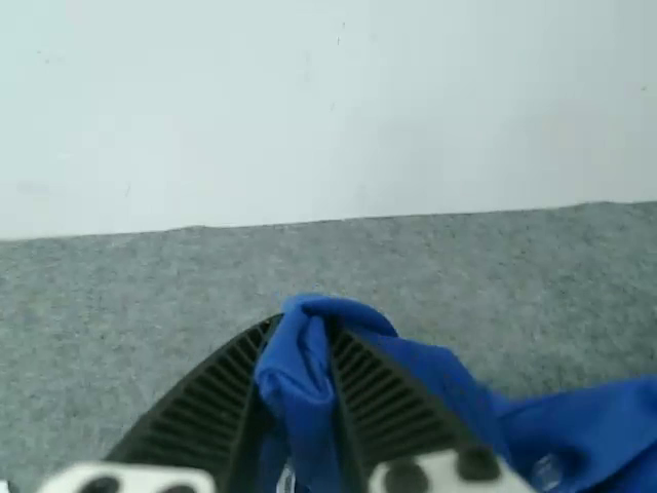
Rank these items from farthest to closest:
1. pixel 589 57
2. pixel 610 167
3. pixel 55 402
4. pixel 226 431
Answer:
pixel 610 167
pixel 589 57
pixel 55 402
pixel 226 431

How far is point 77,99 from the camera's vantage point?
14.91 inches

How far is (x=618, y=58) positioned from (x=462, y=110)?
0.13 metres

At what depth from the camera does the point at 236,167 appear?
43.2 cm

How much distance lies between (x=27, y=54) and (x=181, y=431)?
378 millimetres

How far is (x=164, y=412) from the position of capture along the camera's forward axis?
0.298ft

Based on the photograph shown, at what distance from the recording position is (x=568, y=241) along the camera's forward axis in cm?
44.8

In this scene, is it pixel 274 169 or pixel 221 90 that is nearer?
pixel 221 90

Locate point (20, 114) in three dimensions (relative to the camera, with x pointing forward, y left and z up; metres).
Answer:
(0.384, 0.255, 0.110)

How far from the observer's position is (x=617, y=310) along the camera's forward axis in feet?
1.28

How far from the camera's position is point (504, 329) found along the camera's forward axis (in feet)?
1.25

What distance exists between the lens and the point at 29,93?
37.3cm

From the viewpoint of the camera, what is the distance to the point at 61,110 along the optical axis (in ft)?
1.26

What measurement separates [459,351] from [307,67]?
0.844 feet

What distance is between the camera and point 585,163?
0.45 metres

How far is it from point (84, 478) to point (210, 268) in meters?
0.37

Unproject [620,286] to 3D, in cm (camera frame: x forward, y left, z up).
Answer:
(41.0, -25.9, -3.4)

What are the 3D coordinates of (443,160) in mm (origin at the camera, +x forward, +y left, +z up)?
(440, -111, 82)

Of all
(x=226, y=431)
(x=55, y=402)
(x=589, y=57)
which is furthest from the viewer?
(x=589, y=57)

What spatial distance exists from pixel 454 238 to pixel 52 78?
37.4 cm

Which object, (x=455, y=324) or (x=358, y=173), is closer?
(x=455, y=324)

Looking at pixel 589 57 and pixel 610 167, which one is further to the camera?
pixel 610 167

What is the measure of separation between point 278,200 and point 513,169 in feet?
0.76
